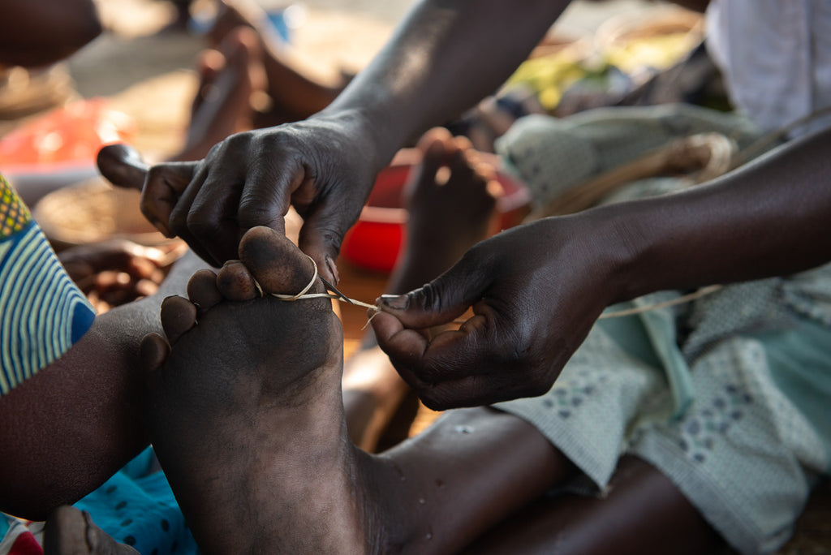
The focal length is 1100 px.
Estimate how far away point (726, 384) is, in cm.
73.8
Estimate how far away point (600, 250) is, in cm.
61.8
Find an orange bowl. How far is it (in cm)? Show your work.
Location: (393, 215)
Opposite edges: (344, 237), (522, 183)
Size in pixels = √((522 - 344)² + (237 - 183)²) = 186 px
True size ≈ 18.6 cm
Depth = focal length · true size / size in pixels = 1100 · 18.6 / 186 = 110.0 cm
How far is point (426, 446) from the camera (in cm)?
68.2
